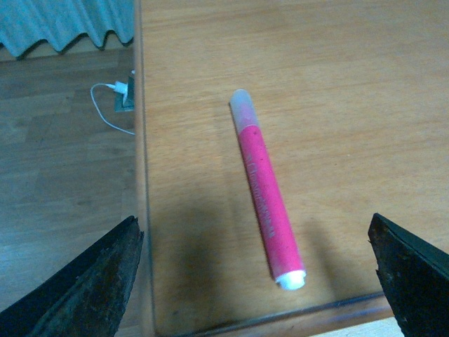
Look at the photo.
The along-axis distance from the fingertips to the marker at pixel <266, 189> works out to 0.051 metres.
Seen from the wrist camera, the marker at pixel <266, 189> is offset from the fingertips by 0.014 metres right.
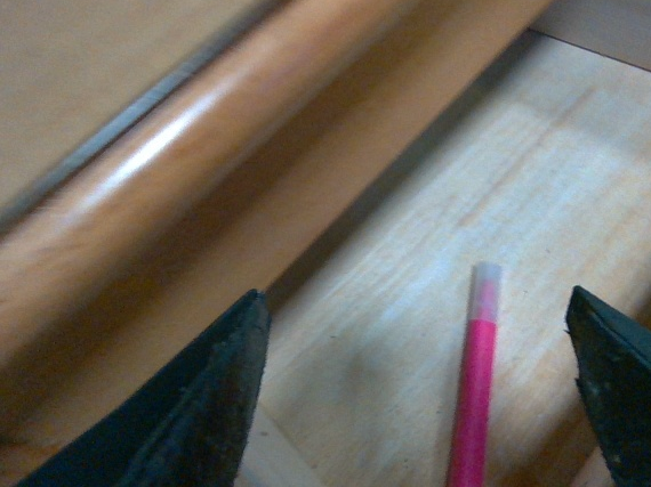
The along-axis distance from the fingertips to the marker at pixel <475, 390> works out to 0.082 metres.
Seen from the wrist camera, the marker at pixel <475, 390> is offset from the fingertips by 0.049 metres right.
